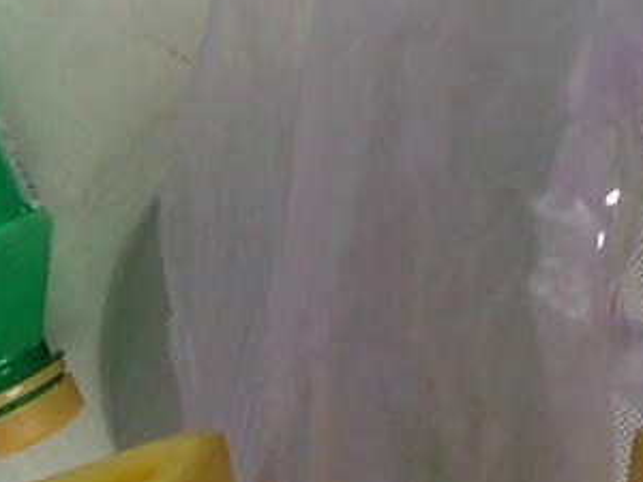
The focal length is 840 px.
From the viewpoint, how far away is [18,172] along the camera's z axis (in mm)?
269

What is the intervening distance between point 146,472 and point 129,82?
263 mm

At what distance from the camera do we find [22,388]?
10.59 inches

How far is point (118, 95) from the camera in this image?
0.326m

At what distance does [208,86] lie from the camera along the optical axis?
33.1 cm

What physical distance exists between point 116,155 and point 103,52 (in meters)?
0.039

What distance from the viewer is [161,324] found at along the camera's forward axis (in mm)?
328

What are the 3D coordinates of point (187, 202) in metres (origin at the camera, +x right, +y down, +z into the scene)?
(-0.050, -0.015, 0.326)

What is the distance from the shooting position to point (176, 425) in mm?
328

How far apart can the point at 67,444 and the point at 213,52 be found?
0.153 meters

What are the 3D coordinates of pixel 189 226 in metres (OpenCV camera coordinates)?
(-0.048, -0.006, 0.324)

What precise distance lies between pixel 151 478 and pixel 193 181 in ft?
0.819

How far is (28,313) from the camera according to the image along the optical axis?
0.271 metres

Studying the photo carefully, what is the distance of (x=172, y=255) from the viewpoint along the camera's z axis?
327 mm

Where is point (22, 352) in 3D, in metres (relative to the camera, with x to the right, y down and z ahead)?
(-0.090, 0.033, 0.272)

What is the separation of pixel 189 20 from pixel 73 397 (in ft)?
0.493

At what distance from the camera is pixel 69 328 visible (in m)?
0.315
